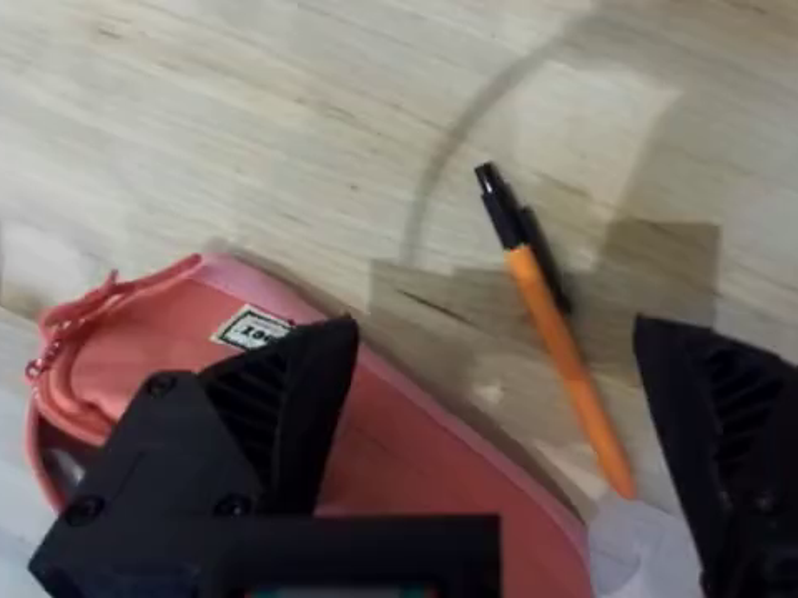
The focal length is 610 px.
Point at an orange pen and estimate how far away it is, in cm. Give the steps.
Pixel: (529, 263)
Edge pixels: (486, 163), (630, 499)
Apparent span = √((630 - 486)² + (499 - 163)²) = 366 px
Physical span ≈ 14.6 cm
Distance = focal length × physical span / apparent span = 610 × 14.6 / 366 = 24.3 cm
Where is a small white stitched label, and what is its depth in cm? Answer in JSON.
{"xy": [253, 326], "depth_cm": 22.9}
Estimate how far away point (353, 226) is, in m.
0.249
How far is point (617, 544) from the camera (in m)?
0.260
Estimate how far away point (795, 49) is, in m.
0.198
